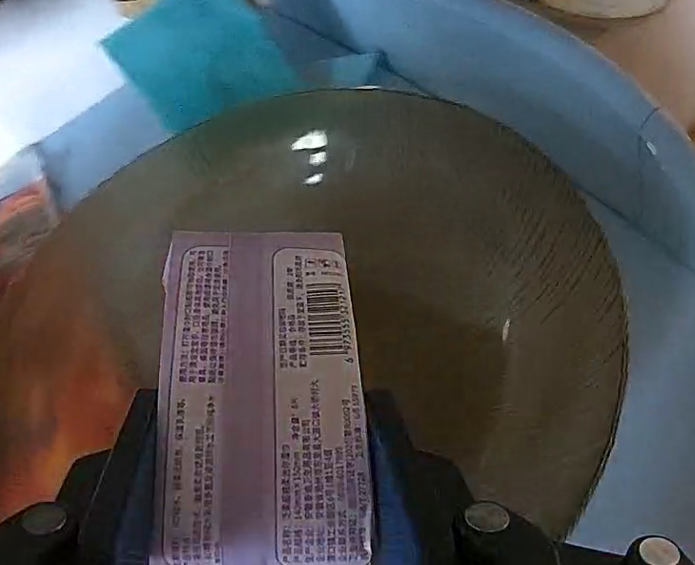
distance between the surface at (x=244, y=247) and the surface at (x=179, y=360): 33 mm.
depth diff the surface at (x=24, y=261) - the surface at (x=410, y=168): 116 mm.
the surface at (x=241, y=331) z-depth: 123 mm.
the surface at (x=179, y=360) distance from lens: 117 mm.
